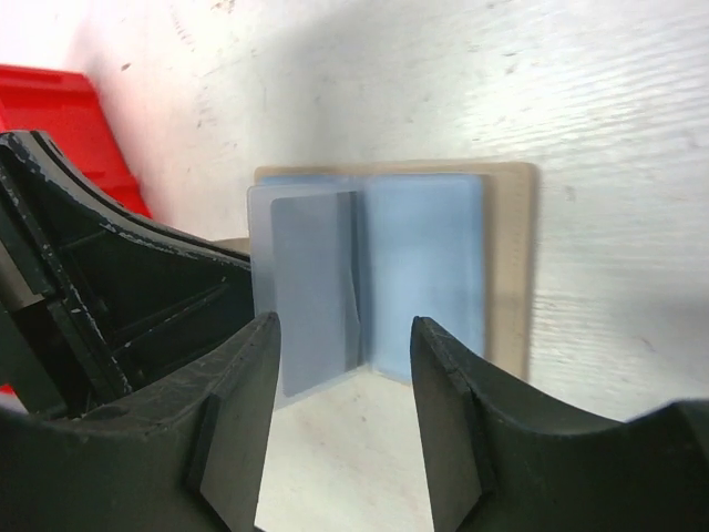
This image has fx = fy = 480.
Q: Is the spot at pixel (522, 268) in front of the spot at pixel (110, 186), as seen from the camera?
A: yes
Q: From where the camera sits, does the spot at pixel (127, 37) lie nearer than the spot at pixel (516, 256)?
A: no
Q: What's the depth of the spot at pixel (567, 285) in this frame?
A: about 18 cm
